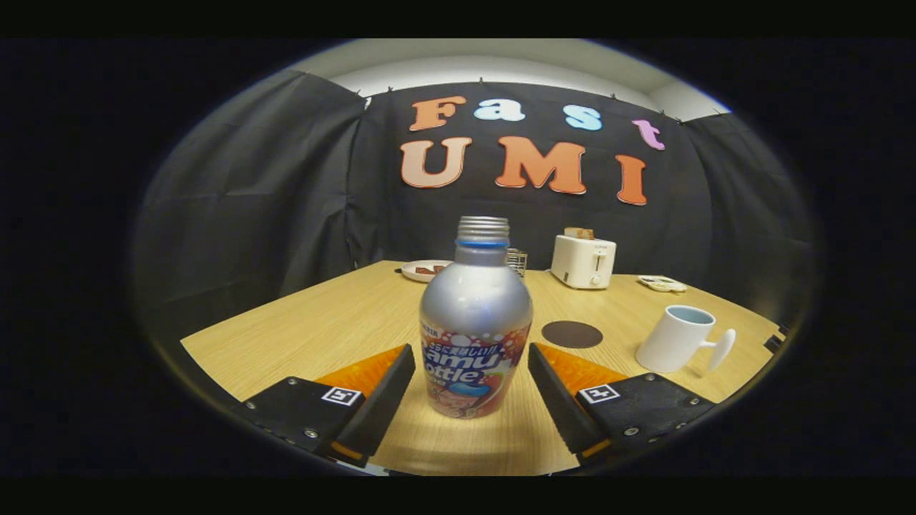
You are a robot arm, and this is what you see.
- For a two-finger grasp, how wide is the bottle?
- The real width of the bottle is roughly 6.4 cm.
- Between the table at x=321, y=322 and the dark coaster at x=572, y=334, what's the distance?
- The distance separating the table and the dark coaster is roughly 38.3 cm.
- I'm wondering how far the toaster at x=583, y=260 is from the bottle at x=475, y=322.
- Measured point to point, the bottle and the toaster are 50.9 cm apart.
